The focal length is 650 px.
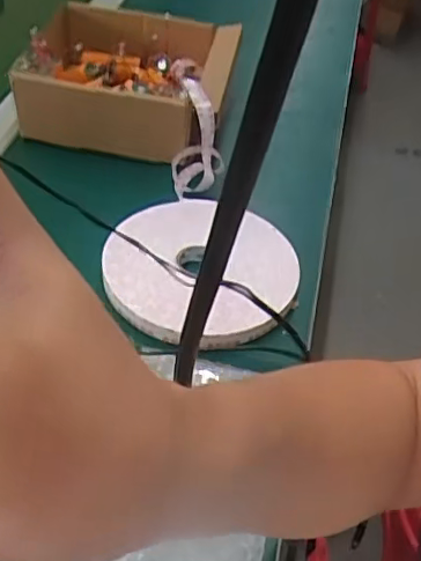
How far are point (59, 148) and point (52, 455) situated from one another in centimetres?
65.2

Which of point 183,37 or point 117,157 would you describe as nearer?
point 117,157

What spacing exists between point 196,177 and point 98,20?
0.906ft

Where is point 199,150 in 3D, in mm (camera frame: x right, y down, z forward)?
(-11, -131, 681)

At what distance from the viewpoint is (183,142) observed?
0.683 m

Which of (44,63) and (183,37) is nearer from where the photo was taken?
(44,63)

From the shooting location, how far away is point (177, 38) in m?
0.819

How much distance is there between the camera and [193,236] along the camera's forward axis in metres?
0.626

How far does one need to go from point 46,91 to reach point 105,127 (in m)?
0.069

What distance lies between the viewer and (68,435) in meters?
0.094

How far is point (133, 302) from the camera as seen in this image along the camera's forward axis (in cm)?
53.9

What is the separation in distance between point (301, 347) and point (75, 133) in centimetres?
35.1

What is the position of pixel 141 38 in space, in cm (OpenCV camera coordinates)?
(-8.3, -29.0, 82.2)

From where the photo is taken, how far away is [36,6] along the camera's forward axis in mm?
1164

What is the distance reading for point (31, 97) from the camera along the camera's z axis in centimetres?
69.7

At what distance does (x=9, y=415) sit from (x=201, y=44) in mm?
791

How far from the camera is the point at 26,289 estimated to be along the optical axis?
0.114 metres

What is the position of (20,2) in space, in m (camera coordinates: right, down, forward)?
(-0.322, -0.464, 1.154)

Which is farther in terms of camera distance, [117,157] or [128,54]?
[128,54]

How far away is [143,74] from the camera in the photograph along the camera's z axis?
0.729m
